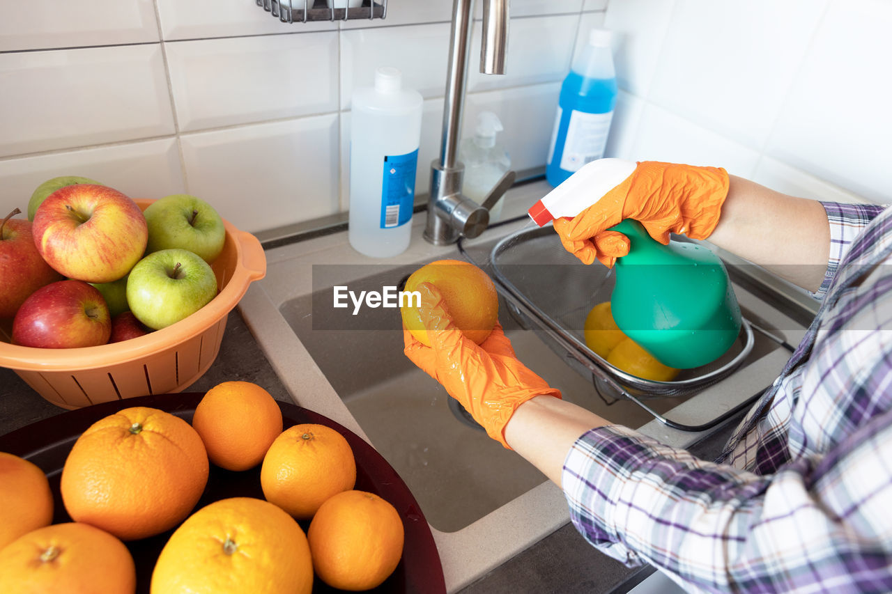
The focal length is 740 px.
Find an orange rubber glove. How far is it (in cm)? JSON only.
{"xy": [647, 207], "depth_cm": 71.0}
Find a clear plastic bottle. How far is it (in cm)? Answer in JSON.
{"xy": [382, 165], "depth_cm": 78.4}
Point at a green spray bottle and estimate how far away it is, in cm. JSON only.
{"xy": [656, 278], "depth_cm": 72.3}
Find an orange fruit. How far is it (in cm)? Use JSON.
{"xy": [136, 473], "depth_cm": 48.5}
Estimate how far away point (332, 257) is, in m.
0.84
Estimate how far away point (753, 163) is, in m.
0.86
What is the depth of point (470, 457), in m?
0.75
